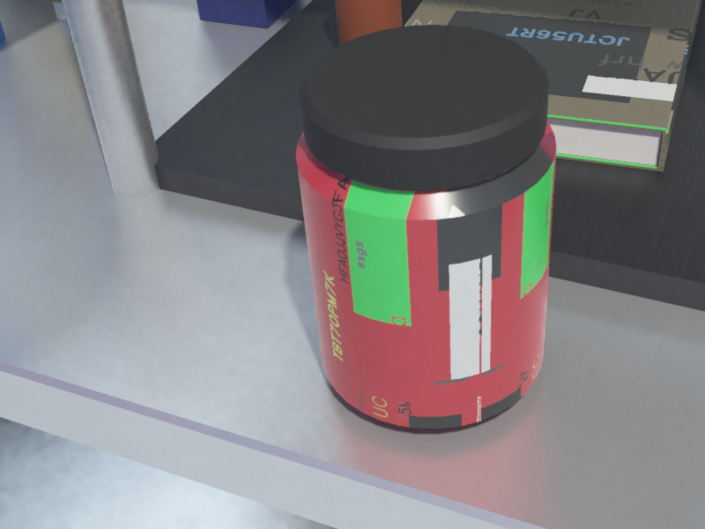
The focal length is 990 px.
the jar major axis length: 0.113 m
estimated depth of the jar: 0.238 m
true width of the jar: 0.065 m
